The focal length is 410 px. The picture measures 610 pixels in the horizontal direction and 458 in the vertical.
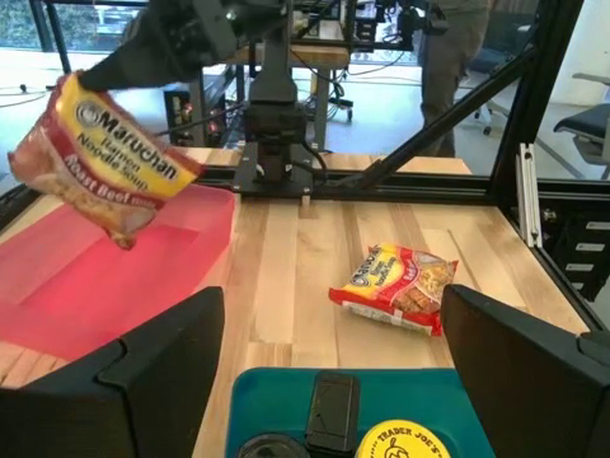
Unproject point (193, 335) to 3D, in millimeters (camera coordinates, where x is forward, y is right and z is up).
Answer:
(82, -22, -21)

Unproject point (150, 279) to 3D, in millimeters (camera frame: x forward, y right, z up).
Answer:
(479, -180, -59)

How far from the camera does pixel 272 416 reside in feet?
1.024

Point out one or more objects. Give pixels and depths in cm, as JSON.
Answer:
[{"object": "red-and-yellow ramen packet", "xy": [103, 159], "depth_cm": 33.0}, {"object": "pink bin", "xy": [84, 286], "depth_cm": 46.4}]

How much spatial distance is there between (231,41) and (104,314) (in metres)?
0.304

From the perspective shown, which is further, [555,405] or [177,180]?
[177,180]

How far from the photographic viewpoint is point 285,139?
0.610 m

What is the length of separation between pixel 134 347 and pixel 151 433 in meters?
0.014

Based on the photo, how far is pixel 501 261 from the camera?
1.763 feet

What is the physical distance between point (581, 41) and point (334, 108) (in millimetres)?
2180

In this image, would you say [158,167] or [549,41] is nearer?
[158,167]

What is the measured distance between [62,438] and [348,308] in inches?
15.43

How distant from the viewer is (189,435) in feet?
0.268

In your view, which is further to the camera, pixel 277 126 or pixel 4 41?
pixel 4 41

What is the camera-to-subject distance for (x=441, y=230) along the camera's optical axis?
0.595 metres

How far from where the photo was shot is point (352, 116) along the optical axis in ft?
11.023

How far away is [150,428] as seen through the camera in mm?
64

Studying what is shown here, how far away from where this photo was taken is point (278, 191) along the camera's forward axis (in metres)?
0.638
